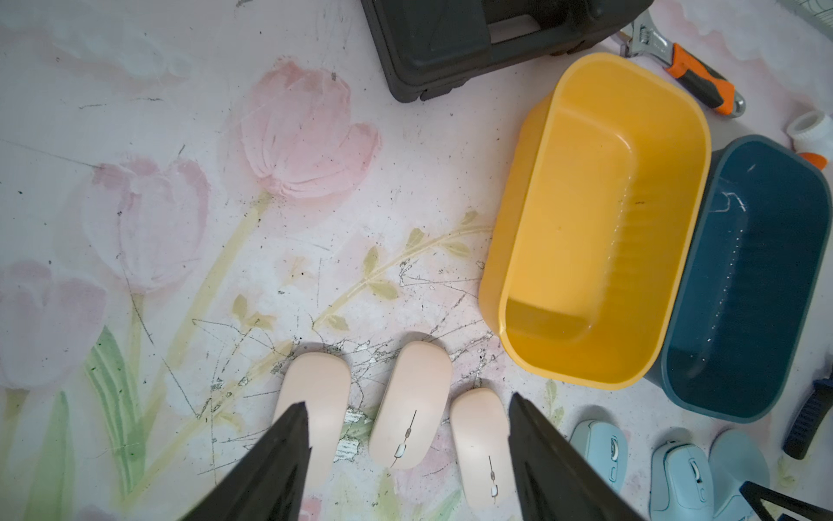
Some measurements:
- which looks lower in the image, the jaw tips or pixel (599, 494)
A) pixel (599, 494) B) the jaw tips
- A) pixel (599, 494)
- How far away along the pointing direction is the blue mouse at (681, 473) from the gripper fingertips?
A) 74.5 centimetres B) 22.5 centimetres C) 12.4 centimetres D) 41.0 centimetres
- C) 12.4 centimetres
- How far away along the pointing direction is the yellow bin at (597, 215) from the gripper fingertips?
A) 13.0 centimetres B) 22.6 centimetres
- B) 22.6 centimetres
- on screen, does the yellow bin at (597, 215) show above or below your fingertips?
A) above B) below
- A) above
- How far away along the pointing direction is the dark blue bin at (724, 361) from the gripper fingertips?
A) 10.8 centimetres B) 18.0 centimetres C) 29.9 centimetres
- B) 18.0 centimetres
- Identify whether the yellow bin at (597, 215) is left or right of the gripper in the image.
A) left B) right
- B) right
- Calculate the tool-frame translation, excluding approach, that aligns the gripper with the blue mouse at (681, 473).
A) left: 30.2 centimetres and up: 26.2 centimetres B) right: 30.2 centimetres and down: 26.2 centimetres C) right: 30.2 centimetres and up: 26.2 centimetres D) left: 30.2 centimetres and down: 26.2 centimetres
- B) right: 30.2 centimetres and down: 26.2 centimetres
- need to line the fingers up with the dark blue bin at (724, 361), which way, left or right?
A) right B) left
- A) right
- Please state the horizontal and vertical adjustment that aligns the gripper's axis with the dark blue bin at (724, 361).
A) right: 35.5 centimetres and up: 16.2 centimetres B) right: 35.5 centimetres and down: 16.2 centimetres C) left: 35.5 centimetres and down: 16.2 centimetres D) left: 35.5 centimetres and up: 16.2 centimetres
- B) right: 35.5 centimetres and down: 16.2 centimetres
